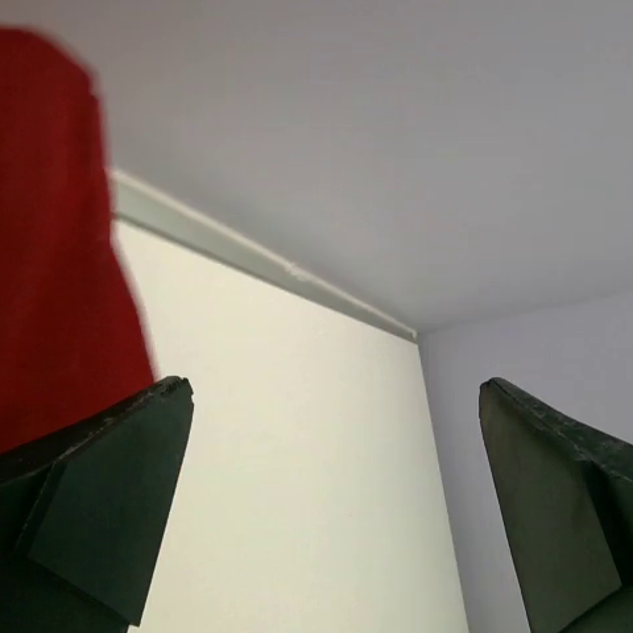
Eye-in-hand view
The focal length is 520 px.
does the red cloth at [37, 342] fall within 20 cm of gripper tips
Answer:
yes
